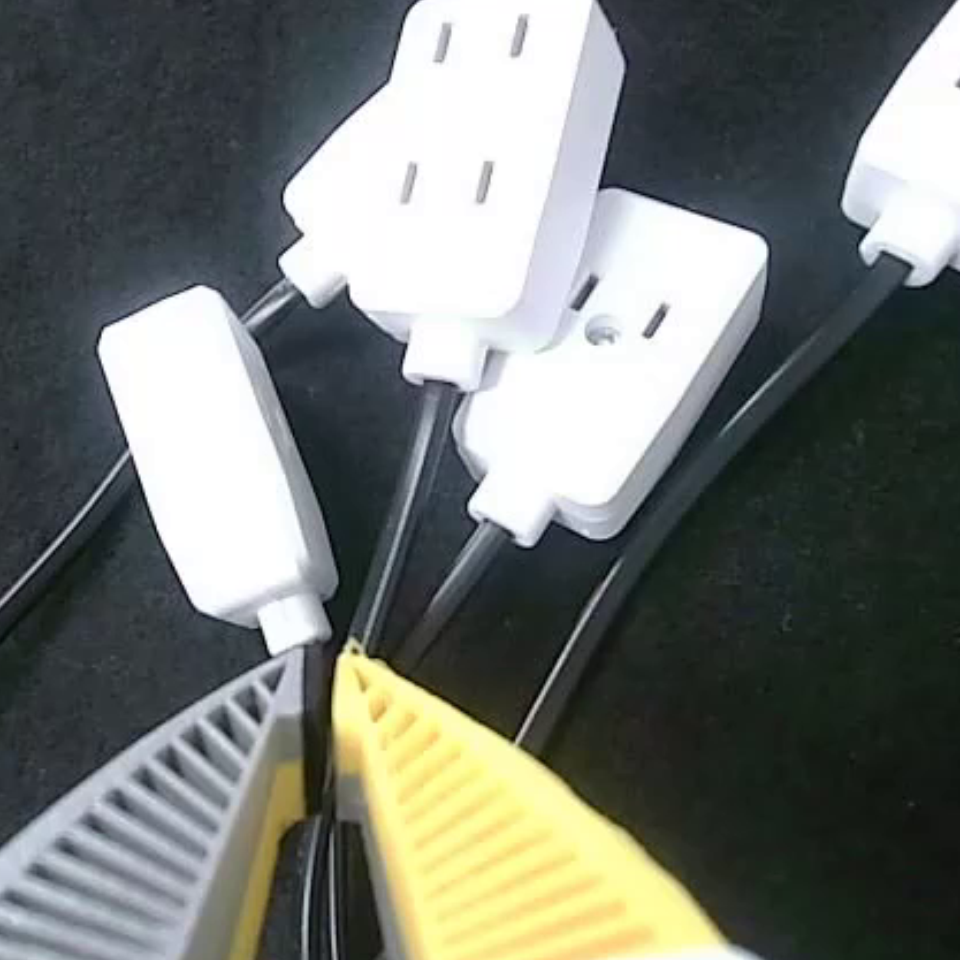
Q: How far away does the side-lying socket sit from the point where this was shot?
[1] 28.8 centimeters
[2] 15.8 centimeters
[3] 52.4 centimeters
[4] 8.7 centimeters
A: 2
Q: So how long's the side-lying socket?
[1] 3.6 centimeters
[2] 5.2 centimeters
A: 2
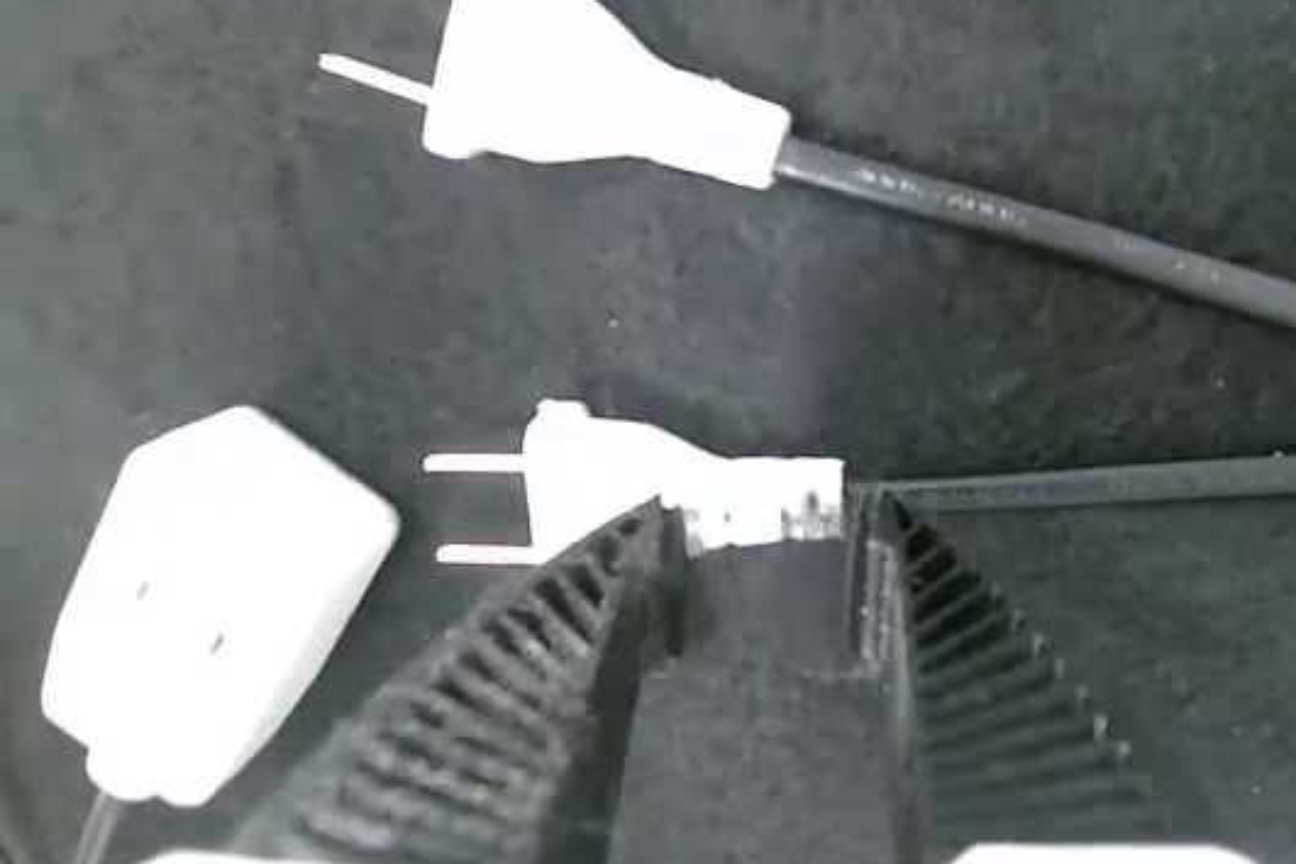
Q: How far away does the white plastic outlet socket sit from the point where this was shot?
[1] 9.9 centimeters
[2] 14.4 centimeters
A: 2
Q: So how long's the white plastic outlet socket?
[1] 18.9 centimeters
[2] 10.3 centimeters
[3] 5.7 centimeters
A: 3
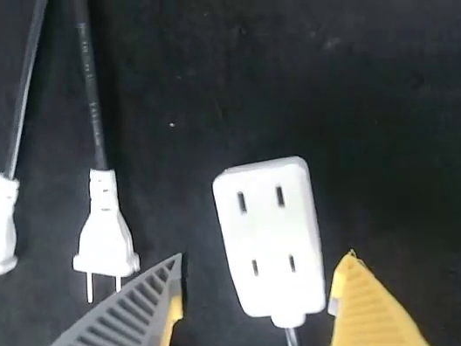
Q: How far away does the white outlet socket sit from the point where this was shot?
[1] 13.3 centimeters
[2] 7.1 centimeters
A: 1
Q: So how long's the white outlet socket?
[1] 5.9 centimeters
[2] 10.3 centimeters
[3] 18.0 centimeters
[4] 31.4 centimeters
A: 1
